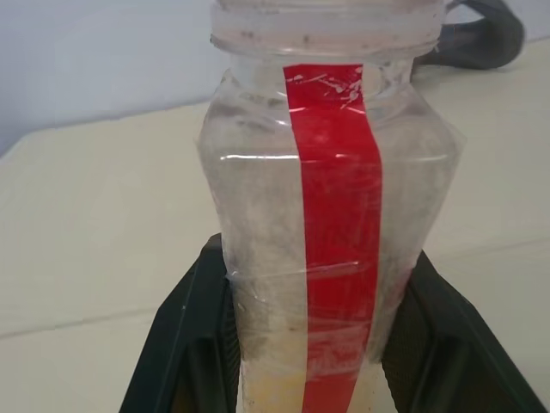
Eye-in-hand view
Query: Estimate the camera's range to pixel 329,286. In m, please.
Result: The estimated depth of pixel 329,286 from the camera is 0.061 m.
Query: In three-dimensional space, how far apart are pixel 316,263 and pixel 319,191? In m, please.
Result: Pixel 316,263 and pixel 319,191 sit about 0.013 m from each other.
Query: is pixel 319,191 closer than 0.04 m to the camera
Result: Nope
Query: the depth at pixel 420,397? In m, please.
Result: Pixel 420,397 lies at roughly 0.062 m from the camera.
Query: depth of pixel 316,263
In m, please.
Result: Measured from the camera, pixel 316,263 is 0.060 m away.
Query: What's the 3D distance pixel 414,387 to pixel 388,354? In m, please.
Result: Taking depth into account, pixel 414,387 and pixel 388,354 are 0.009 m apart.
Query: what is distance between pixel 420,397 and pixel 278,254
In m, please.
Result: The Euclidean distance from pixel 420,397 to pixel 278,254 measures 0.037 m.
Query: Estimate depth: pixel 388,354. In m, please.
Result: In this image, the depth of pixel 388,354 is roughly 0.070 m.
